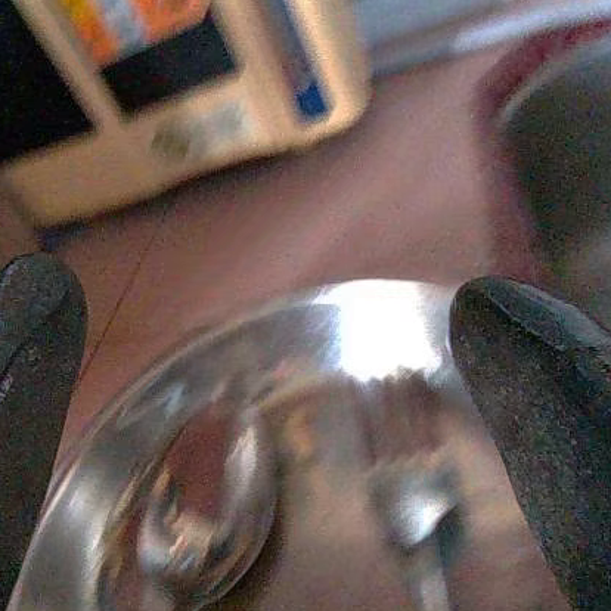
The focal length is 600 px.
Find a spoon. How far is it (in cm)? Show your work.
Location: (210, 509)
Edge pixels: (152, 494), (267, 538)
Size in the image = sqrt((267 - 152)^2 + (538 - 494)^2) = 123 px
Actual size ≈ 3.8 cm
Depth = focal length * actual size / size in the image = 600 * 3.8 / 123 = 18.5 cm
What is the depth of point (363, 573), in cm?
15.6
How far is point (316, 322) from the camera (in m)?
0.204
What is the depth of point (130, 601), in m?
0.173
